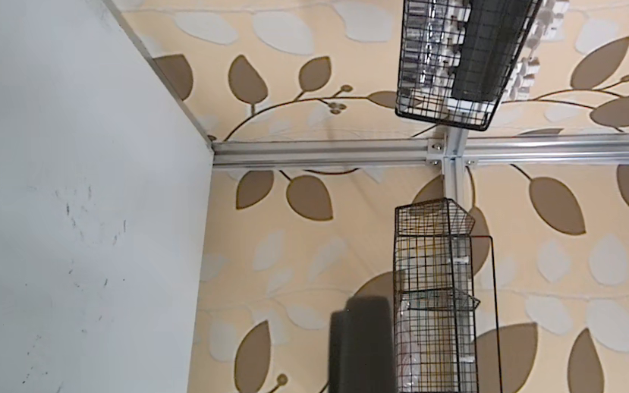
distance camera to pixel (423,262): 0.78 m
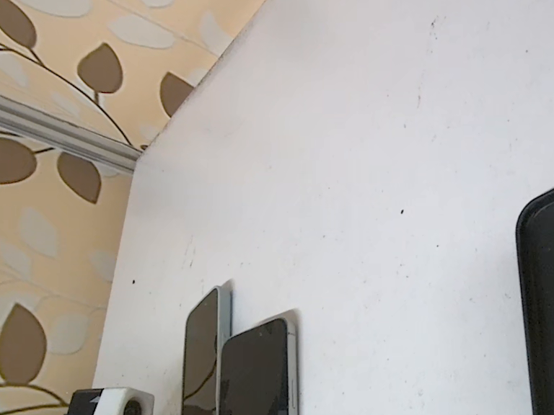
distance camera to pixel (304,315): 0.36 m
